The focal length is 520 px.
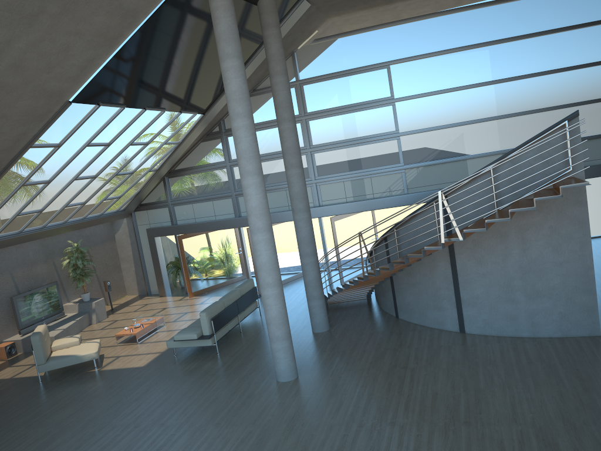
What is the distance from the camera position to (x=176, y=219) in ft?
54.2

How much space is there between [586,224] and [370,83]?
7.20 meters

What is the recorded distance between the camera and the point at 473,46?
43.1ft

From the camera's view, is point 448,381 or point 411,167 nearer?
point 448,381

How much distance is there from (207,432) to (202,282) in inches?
369

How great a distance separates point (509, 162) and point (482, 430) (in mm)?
4304

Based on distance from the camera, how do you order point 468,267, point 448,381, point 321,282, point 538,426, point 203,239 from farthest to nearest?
point 203,239
point 321,282
point 468,267
point 448,381
point 538,426

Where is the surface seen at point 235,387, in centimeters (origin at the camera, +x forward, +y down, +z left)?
(883, 274, 111)

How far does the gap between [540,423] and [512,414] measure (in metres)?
0.37

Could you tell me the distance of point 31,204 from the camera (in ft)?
38.3

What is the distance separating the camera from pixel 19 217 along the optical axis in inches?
468

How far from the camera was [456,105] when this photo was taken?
13443mm

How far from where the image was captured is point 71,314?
15.0 metres

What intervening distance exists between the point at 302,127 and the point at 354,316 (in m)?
5.61

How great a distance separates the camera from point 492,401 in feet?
22.8

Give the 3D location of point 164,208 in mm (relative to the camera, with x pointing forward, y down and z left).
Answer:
(16667, -536, 4351)

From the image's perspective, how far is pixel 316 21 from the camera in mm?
13234

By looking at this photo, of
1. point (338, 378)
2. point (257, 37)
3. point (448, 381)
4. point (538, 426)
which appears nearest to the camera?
point (538, 426)

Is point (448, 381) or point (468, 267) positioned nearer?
point (448, 381)

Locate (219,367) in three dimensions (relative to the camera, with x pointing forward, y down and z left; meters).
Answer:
(9.85, 2.69, 1.53)

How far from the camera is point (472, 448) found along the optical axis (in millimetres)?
5981

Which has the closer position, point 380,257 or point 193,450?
point 193,450

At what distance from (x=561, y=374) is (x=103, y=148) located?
389 inches
